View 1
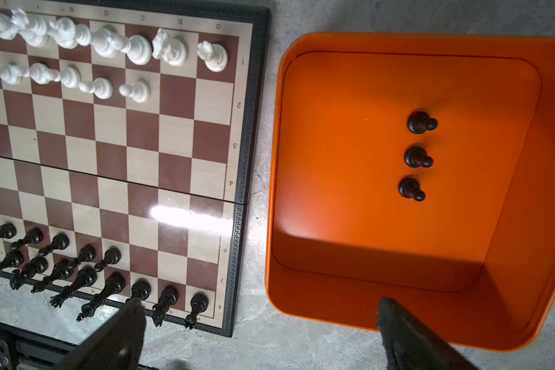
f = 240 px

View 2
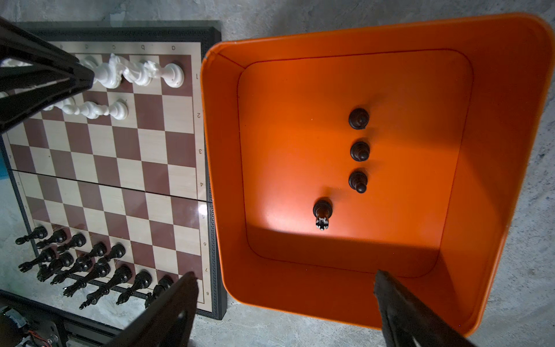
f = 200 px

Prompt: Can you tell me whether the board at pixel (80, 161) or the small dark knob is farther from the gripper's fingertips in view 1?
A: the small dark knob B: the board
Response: B

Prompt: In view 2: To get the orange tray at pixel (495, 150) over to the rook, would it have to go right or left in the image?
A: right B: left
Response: B

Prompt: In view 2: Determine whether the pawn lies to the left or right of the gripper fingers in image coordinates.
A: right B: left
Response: A

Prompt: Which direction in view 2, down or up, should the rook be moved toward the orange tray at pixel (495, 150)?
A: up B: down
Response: A

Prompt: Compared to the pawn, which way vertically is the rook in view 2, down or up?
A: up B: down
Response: B

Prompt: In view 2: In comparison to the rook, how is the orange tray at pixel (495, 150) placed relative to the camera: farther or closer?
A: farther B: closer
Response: B

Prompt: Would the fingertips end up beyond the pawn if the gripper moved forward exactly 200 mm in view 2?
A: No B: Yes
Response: B

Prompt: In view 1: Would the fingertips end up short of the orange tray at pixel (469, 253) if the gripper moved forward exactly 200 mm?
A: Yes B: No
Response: B

